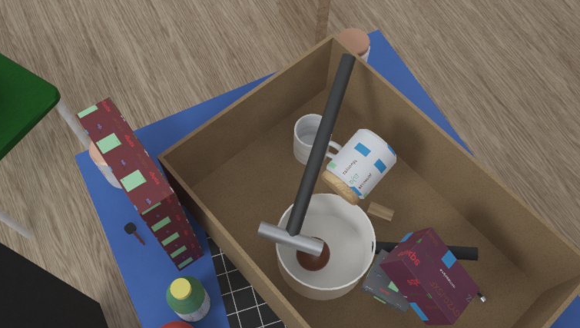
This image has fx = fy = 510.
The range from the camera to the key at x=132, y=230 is 97 cm.
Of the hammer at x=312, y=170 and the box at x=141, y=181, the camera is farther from the hammer.
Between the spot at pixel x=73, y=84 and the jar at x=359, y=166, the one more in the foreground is the jar at x=359, y=166.
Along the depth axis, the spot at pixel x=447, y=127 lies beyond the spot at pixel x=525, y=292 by 15 cm.
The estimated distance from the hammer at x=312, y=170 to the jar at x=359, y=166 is 8 cm.
